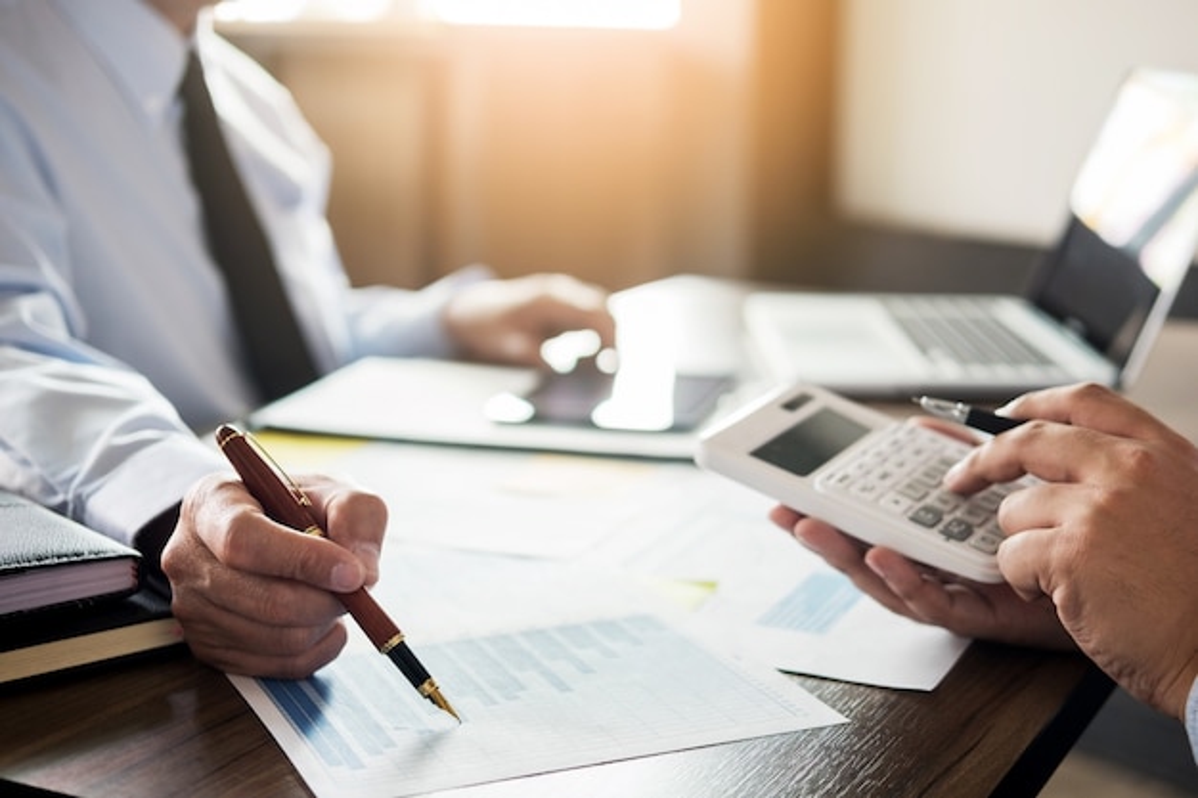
Pick the nearer of the surface at (953, 607) and the laptop keyboard.
A) the laptop keyboard B) the surface at (953, 607)
=> B) the surface at (953, 607)
Which object has the greater depth, the surface at (224, 278) or the surface at (43, 626)?
A) the surface at (224, 278) B) the surface at (43, 626)
=> A) the surface at (224, 278)
please estimate depth for the surface at (841, 538)
A) 224.8 cm B) 111.8 cm
=> B) 111.8 cm
Could you tell me how far apart the surface at (953, 607) and the laptop keyboard @ (961, 332) really are?
A) 63.6 cm B) 181.3 cm C) 107.4 cm
=> A) 63.6 cm
